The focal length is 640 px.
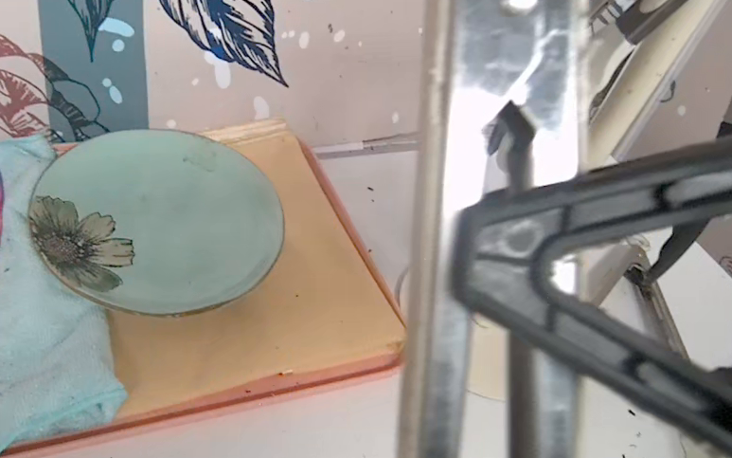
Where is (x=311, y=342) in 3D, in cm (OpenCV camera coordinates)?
(-4.3, 7.8, 46.0)

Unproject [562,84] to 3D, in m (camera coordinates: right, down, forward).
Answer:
(0.031, -0.022, 0.111)

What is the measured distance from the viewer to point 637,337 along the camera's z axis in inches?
4.18

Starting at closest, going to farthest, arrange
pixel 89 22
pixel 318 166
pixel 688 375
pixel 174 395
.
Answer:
pixel 688 375, pixel 174 395, pixel 89 22, pixel 318 166

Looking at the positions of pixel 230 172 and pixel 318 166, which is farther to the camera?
pixel 318 166

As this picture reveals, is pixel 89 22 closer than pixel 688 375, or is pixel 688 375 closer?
pixel 688 375

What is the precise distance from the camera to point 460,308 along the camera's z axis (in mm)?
111

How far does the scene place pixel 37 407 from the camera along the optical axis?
1.118 ft

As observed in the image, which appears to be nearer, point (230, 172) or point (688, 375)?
point (688, 375)

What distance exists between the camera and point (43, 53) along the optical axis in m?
0.49

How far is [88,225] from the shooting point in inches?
18.65

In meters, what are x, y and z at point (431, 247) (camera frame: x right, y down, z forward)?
(0.010, 0.003, 0.113)

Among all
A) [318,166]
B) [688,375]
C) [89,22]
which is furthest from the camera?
[318,166]

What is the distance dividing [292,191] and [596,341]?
0.48m

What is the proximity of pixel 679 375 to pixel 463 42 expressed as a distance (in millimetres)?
59

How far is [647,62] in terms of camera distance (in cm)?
38.3

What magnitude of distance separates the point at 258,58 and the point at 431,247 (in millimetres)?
526

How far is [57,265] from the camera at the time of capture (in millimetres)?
428

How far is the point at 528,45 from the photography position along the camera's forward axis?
110 mm

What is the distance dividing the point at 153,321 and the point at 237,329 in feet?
0.20

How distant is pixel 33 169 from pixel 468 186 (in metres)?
0.47

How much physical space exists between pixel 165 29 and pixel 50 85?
10.7 centimetres

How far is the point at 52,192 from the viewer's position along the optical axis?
47.5 centimetres
